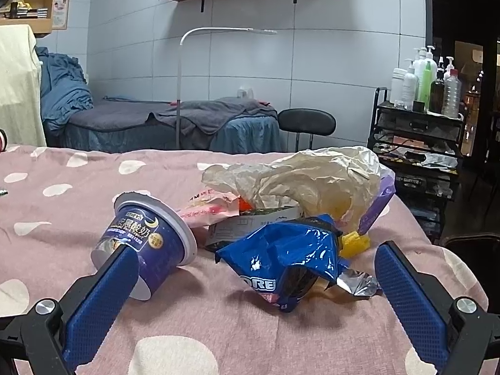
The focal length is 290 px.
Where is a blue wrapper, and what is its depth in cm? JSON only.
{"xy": [281, 258], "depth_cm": 20.5}
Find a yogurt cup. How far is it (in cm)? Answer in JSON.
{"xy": [144, 226], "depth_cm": 22.5}
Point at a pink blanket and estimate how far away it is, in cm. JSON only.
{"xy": [197, 372], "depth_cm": 15.3}
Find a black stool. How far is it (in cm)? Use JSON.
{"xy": [295, 121], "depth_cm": 153.9}
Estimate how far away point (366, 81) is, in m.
1.417
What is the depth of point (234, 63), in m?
1.777
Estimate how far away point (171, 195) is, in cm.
47.6
